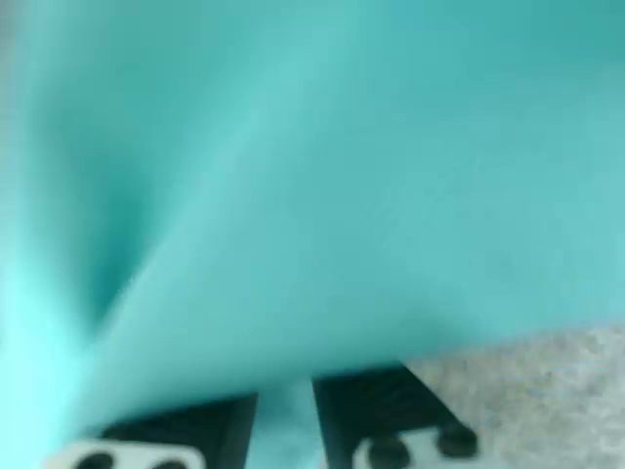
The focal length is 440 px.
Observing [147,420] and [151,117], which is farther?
[151,117]

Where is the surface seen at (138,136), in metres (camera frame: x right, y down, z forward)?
(-0.042, -0.024, 0.108)

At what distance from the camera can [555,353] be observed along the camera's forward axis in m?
0.160

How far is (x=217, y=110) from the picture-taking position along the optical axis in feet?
0.352

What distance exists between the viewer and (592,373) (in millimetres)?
167

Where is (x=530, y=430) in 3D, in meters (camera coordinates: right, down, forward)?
(0.089, 0.079, 0.180)

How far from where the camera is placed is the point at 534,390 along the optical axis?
0.169 m

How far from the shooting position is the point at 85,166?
0.109m

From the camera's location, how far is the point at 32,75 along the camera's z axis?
10.1cm

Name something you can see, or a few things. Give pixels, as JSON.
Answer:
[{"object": "teal shirt", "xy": [322, 196]}]

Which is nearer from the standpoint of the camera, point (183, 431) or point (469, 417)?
point (183, 431)

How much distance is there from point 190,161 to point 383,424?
0.247 feet

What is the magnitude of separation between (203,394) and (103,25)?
0.272 ft

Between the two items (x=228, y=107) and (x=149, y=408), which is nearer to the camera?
(x=149, y=408)

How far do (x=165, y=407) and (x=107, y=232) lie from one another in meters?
0.051

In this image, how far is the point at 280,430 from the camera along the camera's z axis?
0.511 feet

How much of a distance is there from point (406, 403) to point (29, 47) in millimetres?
112

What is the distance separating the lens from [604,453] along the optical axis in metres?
0.190
